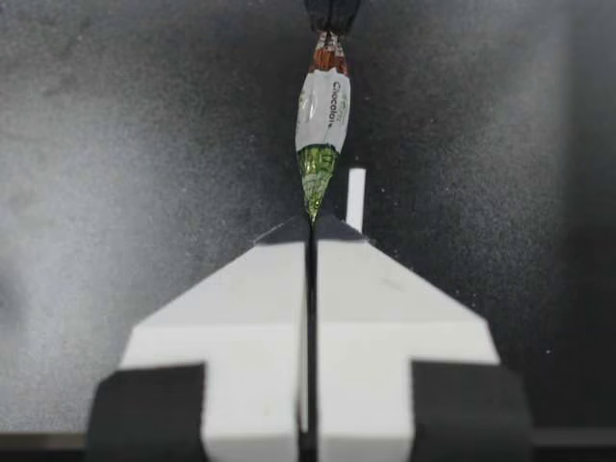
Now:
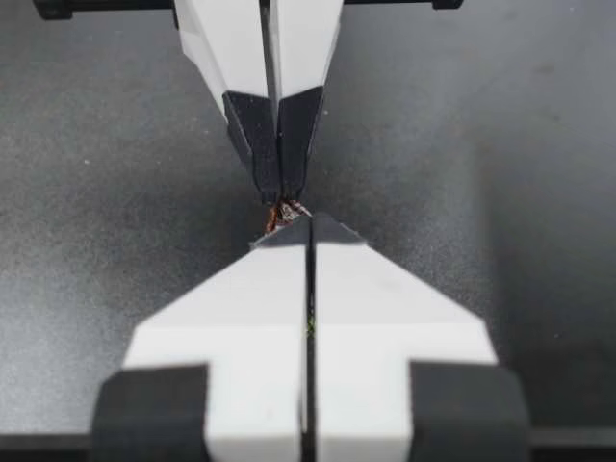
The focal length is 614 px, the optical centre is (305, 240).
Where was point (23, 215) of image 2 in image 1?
[118, 45]
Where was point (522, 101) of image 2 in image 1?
out of view
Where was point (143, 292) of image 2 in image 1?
[232, 133]
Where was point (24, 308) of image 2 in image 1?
[121, 137]
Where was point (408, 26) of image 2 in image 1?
out of view
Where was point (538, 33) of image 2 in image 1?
out of view
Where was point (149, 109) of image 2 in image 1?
out of view
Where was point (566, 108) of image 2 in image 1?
out of view
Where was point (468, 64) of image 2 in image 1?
out of view
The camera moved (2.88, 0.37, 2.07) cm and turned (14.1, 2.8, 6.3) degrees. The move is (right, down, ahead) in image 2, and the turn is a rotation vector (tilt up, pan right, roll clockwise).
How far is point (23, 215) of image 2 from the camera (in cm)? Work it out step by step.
Same point in image 1: (118, 45)
Lens distortion: small
Without the rotation = (118, 45) rotated by (-14.1, -2.8, -6.3) degrees = (81, 223)
Disparity in x = 81 - 23 = 58 px
Pixels from centre = 81 - 305 = -224 px
Depth = (focal length * move right - pixels from centre * move ahead) / disparity = (614 * 2.88 - (-224) * 2.07) / 58 = (1768.32 - (-463.68)) / 58 = 2232 / 58 = 38.5 cm
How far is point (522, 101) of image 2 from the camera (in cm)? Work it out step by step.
Same point in image 1: out of view, so can't triangulate
Depth by eye: about 42.9 cm
